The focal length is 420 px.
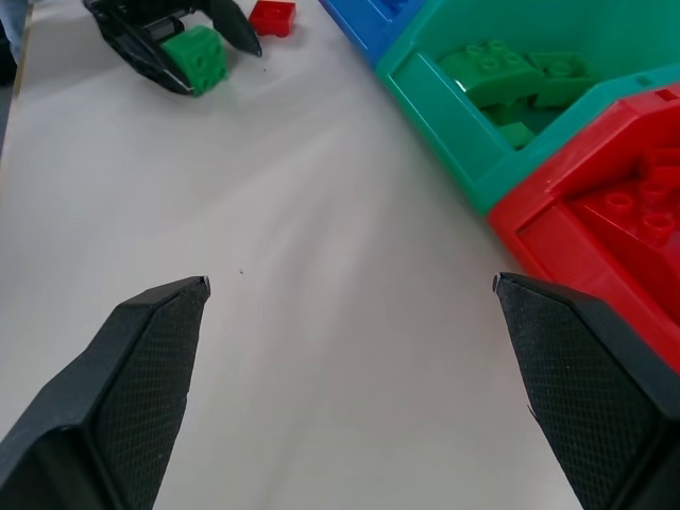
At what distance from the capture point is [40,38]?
314 millimetres

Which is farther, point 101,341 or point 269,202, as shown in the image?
point 269,202

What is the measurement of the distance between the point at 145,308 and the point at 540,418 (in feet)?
0.254

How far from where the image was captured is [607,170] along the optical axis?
0.176 m

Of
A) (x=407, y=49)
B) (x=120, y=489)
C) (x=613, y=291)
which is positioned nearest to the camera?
(x=120, y=489)

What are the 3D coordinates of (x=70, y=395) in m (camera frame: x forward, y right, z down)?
(0.057, -0.036, 0.019)

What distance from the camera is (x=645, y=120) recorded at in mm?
160

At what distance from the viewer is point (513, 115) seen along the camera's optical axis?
0.838 ft

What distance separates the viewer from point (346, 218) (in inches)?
9.08

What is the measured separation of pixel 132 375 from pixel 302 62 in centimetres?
29.9

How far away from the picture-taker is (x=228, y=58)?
30.4 cm

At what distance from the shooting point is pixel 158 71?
0.257 m

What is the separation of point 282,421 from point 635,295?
14.4 centimetres

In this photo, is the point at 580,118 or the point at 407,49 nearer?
the point at 580,118

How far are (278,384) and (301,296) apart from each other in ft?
0.141

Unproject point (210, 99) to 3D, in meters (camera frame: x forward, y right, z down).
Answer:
(0.278, -0.082, -0.102)

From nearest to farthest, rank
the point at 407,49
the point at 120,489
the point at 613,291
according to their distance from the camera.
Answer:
the point at 120,489
the point at 613,291
the point at 407,49

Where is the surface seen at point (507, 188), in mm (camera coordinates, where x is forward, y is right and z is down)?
(189, 78, -29)

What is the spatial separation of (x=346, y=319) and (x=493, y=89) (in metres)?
0.154

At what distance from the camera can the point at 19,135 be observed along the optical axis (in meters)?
0.252

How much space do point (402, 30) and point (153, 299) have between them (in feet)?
0.719

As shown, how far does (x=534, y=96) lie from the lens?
10.02 inches

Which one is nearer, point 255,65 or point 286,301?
point 286,301
